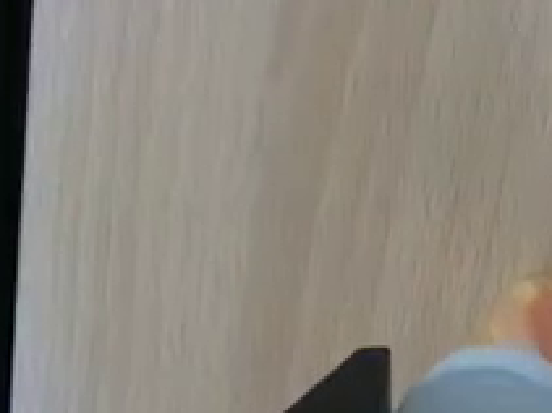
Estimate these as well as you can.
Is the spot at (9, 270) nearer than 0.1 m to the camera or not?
no
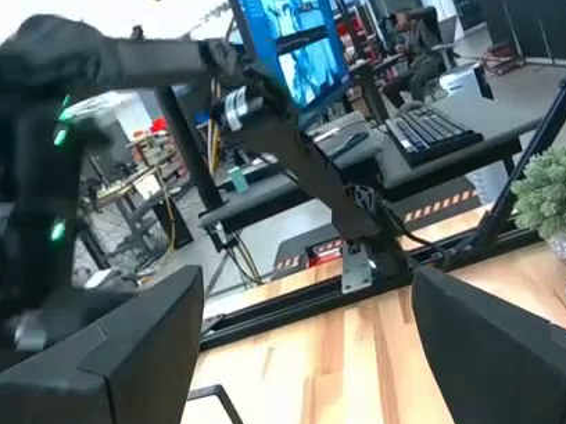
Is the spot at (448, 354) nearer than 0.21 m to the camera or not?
yes
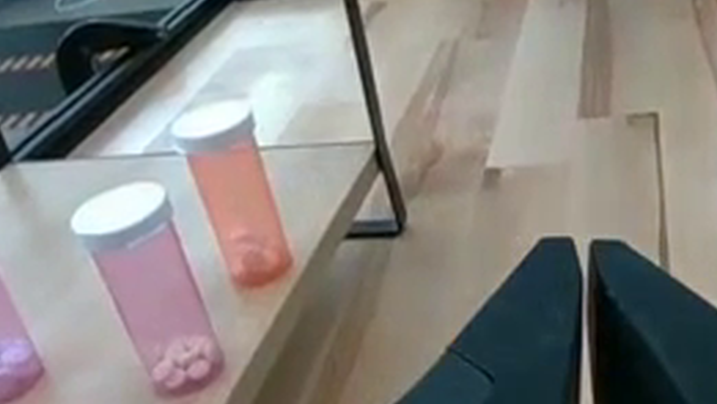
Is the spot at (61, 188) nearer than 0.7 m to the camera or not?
yes
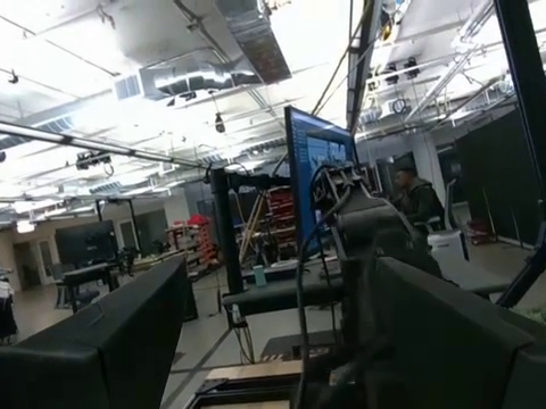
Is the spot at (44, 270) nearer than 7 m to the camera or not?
yes
